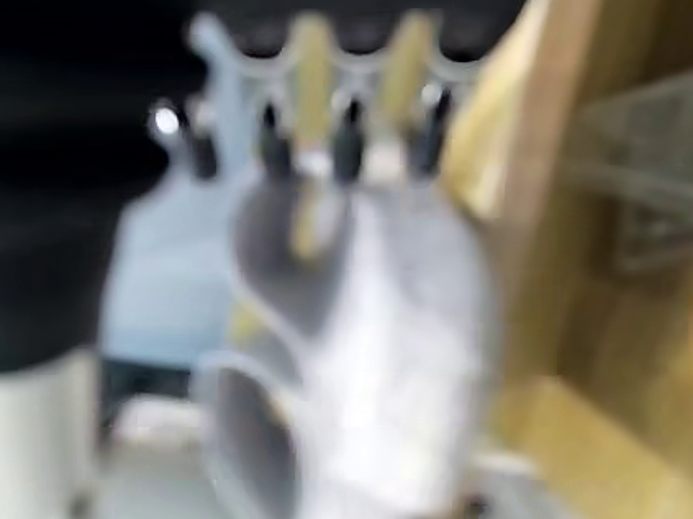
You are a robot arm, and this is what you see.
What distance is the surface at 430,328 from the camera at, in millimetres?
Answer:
Maybe 155 millimetres.
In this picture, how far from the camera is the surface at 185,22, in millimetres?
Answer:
67 millimetres, roughly.
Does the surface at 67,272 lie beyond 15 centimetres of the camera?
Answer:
no
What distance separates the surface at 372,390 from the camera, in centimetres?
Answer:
The surface at 372,390 sits about 16.2 centimetres away.
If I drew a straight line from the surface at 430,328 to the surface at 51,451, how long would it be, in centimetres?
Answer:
Roughly 10.5 centimetres in a straight line.
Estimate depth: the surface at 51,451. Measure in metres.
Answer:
Close to 0.122 metres.
